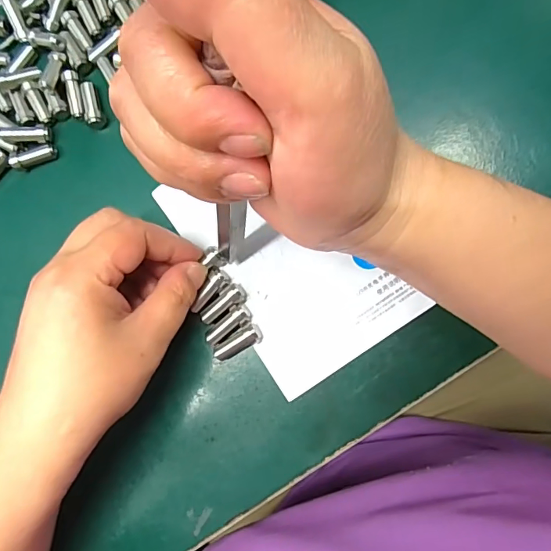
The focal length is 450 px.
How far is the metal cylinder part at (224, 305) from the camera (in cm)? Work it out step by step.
Edges: (203, 322), (243, 288)
Real size ~ 2.8 cm
Apparent size = sqrt((243 - 203)**2 + (322 - 288)**2) = 52 px
Depth = focal length * real size / apparent size = 450 * 2.8 / 52 = 24.2 cm
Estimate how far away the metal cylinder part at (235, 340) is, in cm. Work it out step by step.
Edges: (213, 355), (260, 330)
Real size ~ 2.8 cm
Apparent size = sqrt((260 - 213)**2 + (355 - 330)**2) = 53 px
Depth = focal length * real size / apparent size = 450 * 2.8 / 53 = 23.8 cm
